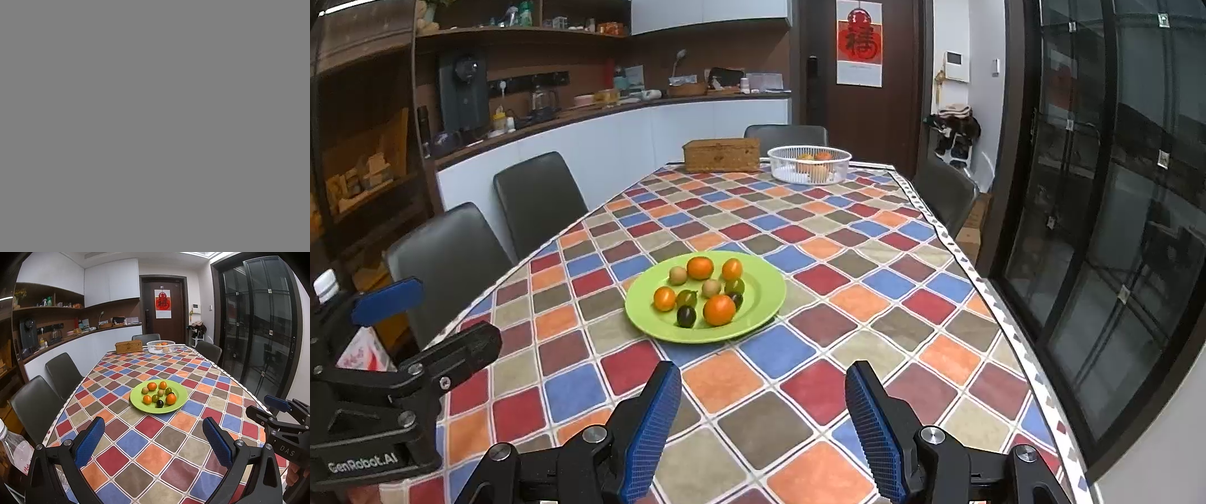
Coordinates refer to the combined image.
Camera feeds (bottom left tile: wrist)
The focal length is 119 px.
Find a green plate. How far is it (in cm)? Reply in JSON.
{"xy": [180, 394], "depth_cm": 46.0}
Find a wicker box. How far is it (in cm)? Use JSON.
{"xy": [129, 346], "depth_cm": 106.6}
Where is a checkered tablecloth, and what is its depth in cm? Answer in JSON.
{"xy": [155, 445], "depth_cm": 28.6}
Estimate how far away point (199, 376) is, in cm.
61.9
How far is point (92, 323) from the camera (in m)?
1.97
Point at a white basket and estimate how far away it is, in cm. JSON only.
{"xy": [161, 347], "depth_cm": 94.9}
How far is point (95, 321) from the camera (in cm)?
195.7
